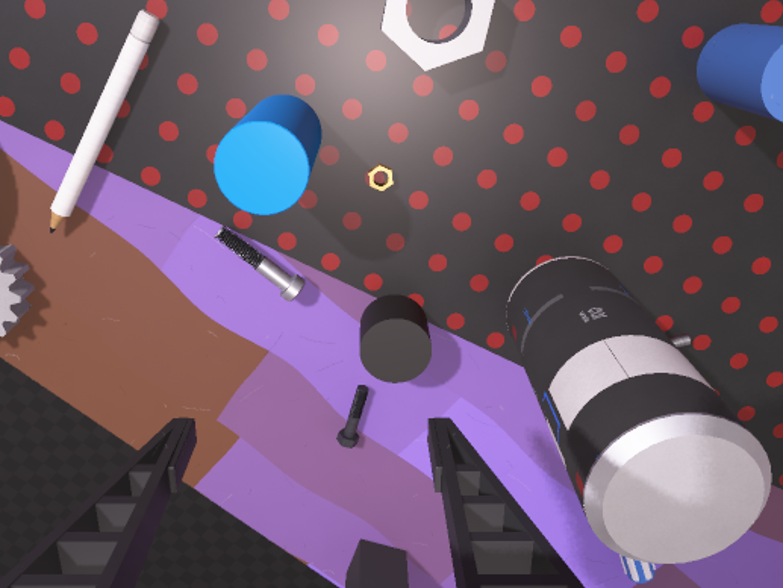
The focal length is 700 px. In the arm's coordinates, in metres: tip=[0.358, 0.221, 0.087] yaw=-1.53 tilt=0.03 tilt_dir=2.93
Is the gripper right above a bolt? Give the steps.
Bolt: pixel (262, 264)
Going straight down, the gripper lands at: (344, 184)
Error right in the picture ≈ -0.035 m
Error up in the picture ≈ -0.034 m
Picture right, in the arm's axes = (cos(yaw), sin(yaw)) = (cos(-1.53), sin(-1.53)) = (0.041, -0.999)
Picture up, in the arm's axes = (-sin(yaw), cos(yaw)) = (0.999, 0.041)
Move = error right × picture right + error up × picture up = -0.035 × (0.041, -0.999) + (-0.034) × (0.999, 0.041) = (-0.035, 0.034) m
New position = tip + move = (0.358, 0.221) + (-0.035, 0.034) = (0.323, 0.255) m
Length of the move = √((-0.035)² + 0.034²) = 0.049 m
Lined up (within 0.02 m)? 0.049 ≥ 0.02, so no
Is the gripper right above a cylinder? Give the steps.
Cylinder: pixel (268, 155)
Going straight down, the gripper lands at: (344, 184)
Error right in the picture ≈ -0.022 m
Error up in the picture ≈ 0.027 m
Picture right, in the arm's axes = (cos(yaw), sin(yaw)) = (cos(-1.53), sin(-1.53)) = (0.041, -0.999)
Picture up, in the arm's axes = (-sin(yaw), cos(yaw)) = (0.999, 0.041)
Move = error right × picture right + error up × picture up = -0.022 × (0.041, -0.999) + 0.027 × (0.999, 0.041) = (0.026, 0.023) m
New position = tip + move = (0.358, 0.221) + (0.026, 0.023) = (0.384, 0.244) m
Length of the move = √(0.026² + 0.023²) = 0.035 m
Lined up (within 0.02 m)? 0.035 ≥ 0.02, so no
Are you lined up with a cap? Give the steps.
Cap: pixel (394, 338)
Going straight down, the gripper lands at: (344, 184)
Error right in the picture ≈ 0.022 m
Error up in the picture ≈ -0.061 m
Picture right, in the arm's axes = (cos(yaw), sin(yaw)) = (cos(-1.53), sin(-1.53)) = (0.041, -0.999)
Picture up, in the arm's axes = (-sin(yaw), cos(yaw)) = (0.999, 0.041)
Move = error right × picture right + error up × picture up = 0.022 × (0.041, -0.999) + (-0.061) × (0.999, 0.041) = (-0.060, -0.024) m
New position = tip + move = (0.358, 0.221) + (-0.060, -0.024) = (0.298, 0.197) m
Length of the move = √((-0.060)² + (-0.024)²) = 0.065 m
Lined up (within 0.02 m)? 0.065 ≥ 0.02, so no
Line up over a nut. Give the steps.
Nut: pixel (380, 168)
Going straight down, the gripper lands at: (344, 184)
Error right in the picture ≈ 0.016 m
Error up in the picture ≈ 0.007 m
Picture right, in the arm's axes = (cos(yaw), sin(yaw)) = (cos(-1.53), sin(-1.53)) = (0.041, -0.999)
Picture up, in the arm's axes = (-sin(yaw), cos(yaw)) = (0.999, 0.041)
Move = error right × picture right + error up × picture up = 0.016 × (0.041, -0.999) + 0.007 × (0.999, 0.041) = (0.008, -0.016) m
New position = tip + move = (0.358, 0.221) + (0.008, -0.016) = (0.366, 0.205) m
Length of the move = √(0.008² + (-0.016)²) = 0.018 m
Lined up before the move (within 0.02 m)? 0.018 < 0.02, so yes
